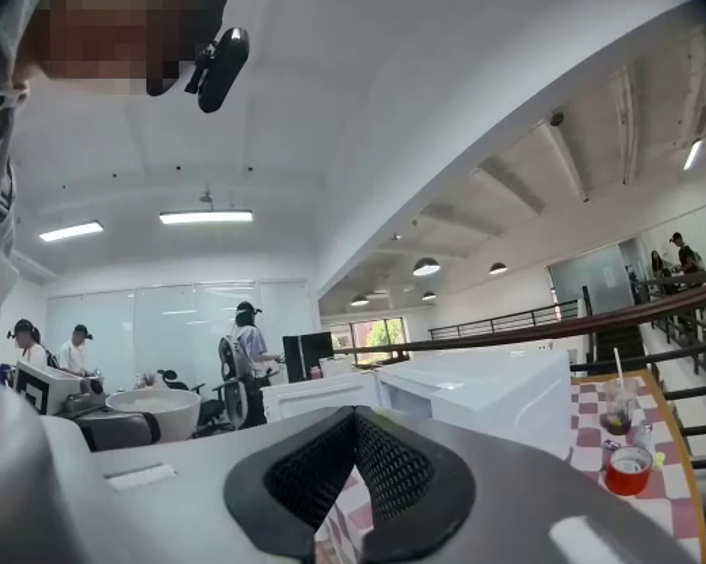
[request] Work out how far pixel 206,174 is from the microwave seen at 479,393.
[reply] 3.68 meters
[request] How much is the distance from pixel 423,237 to pixel 182,236?
[reply] 5.49 meters
[request] So how far is pixel 281,205 from pixel 260,190?
[reply] 0.51 meters
[request] Give me the depth of the microwave seen at 479,393.
[reply] 0.24 meters
[request] Which has the larger distance to the camera, pixel 182,236 or pixel 206,174?
[reply] pixel 182,236
[request] Is pixel 423,237 further back in the scene than pixel 281,205? (yes/no)
[reply] yes
[request] Pixel 260,190 is how far from the camera?
[reply] 3.06 meters
[request] Estimate, in the real 3D scene, the distance from pixel 358,178 to pixel 373,303.
[reply] 3.97 meters
